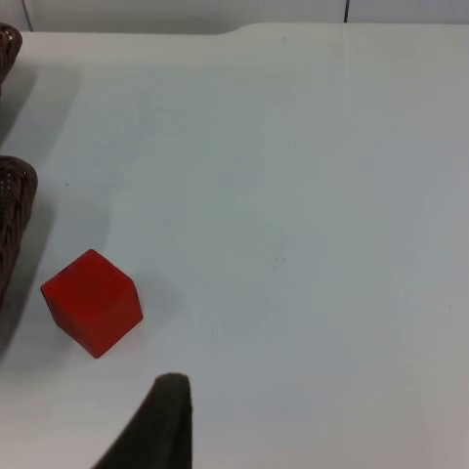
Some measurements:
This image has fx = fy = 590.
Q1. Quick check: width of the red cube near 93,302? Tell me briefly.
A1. Best guess: 0.065m.

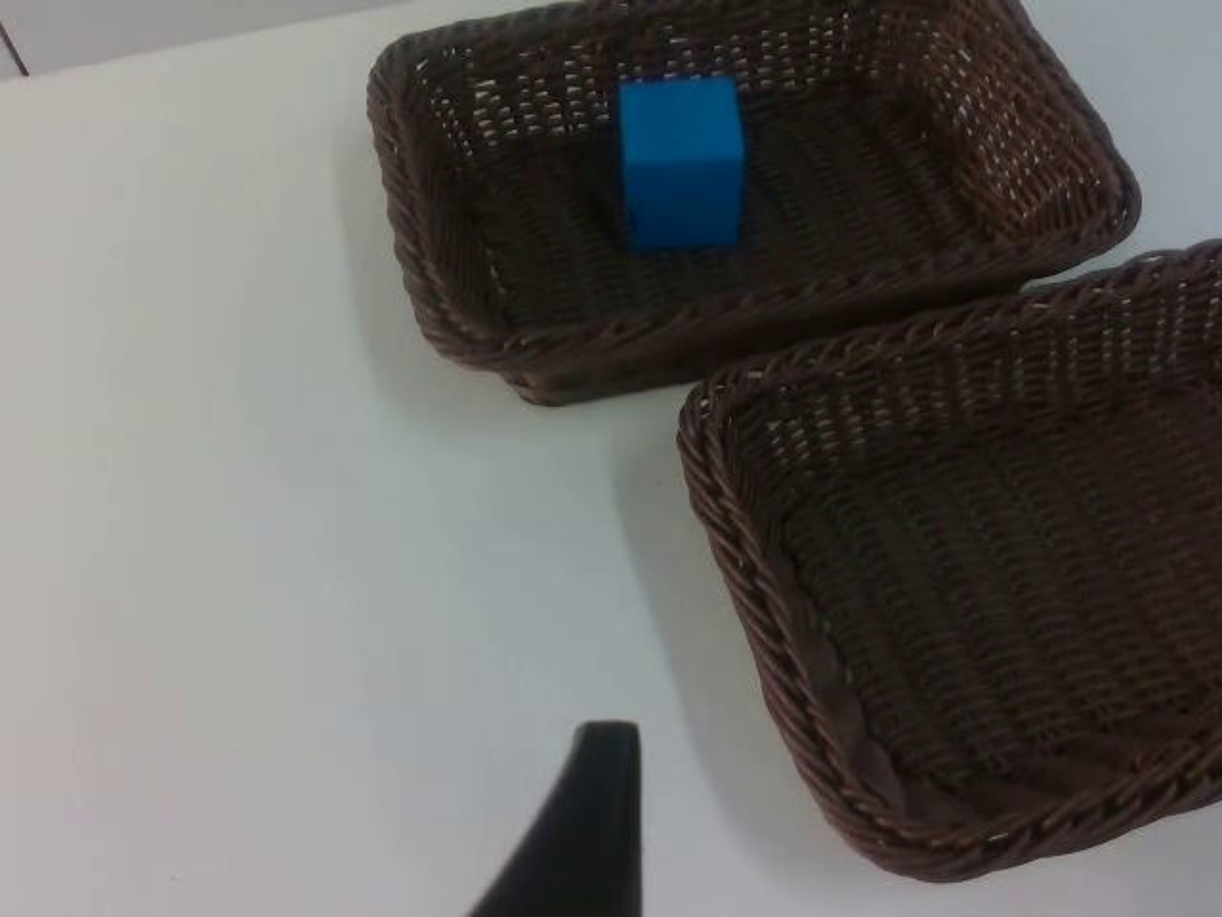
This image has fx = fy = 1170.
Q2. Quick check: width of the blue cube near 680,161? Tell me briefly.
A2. Best guess: 0.049m.

